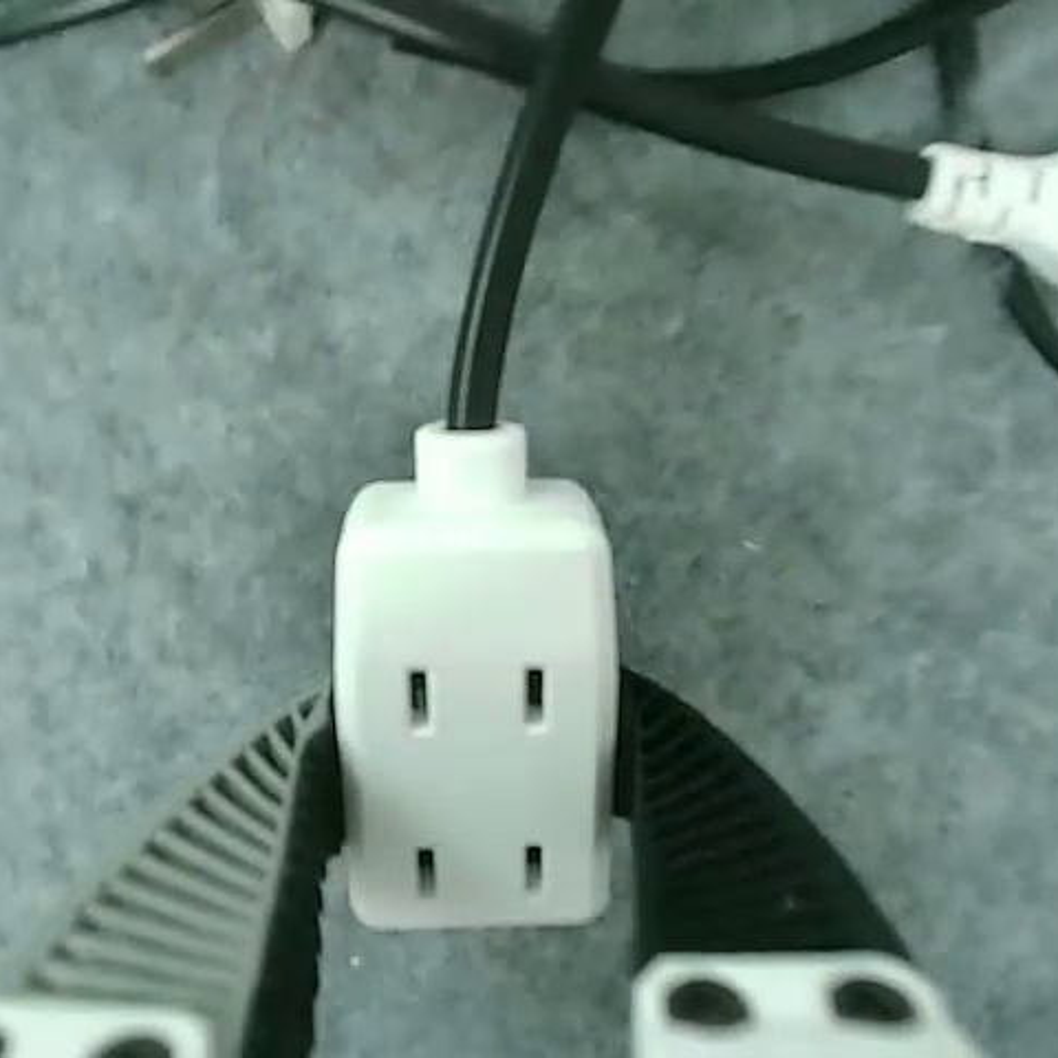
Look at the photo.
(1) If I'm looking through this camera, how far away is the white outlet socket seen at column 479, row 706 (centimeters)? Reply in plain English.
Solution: Measured from the camera, the white outlet socket seen at column 479, row 706 is 10.6 centimeters away.
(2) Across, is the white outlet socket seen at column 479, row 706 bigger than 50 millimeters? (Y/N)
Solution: N.
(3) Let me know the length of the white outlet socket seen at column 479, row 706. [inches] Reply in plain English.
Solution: Along its longest axis, the white outlet socket seen at column 479, row 706 measures 2.2 inches.
